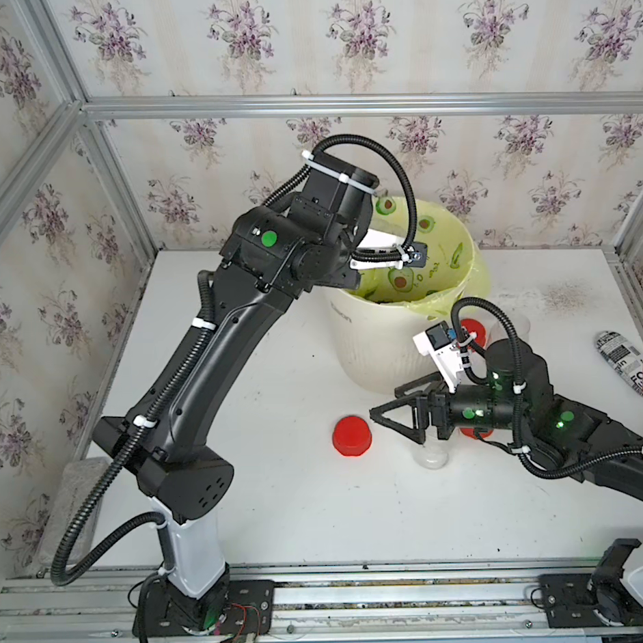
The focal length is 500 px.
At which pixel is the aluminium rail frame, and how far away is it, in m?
(431, 616), 0.741 m
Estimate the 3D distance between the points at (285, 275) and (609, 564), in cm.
59.9
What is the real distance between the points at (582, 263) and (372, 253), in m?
0.82
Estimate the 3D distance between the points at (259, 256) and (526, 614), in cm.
67.4
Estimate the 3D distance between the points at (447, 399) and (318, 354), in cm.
43.9
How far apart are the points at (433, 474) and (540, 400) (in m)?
0.35
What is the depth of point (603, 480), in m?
0.55
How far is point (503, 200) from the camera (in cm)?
117.9
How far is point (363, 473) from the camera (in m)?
0.89
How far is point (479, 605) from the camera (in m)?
0.76
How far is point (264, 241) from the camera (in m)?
0.45
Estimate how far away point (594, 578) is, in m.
0.68
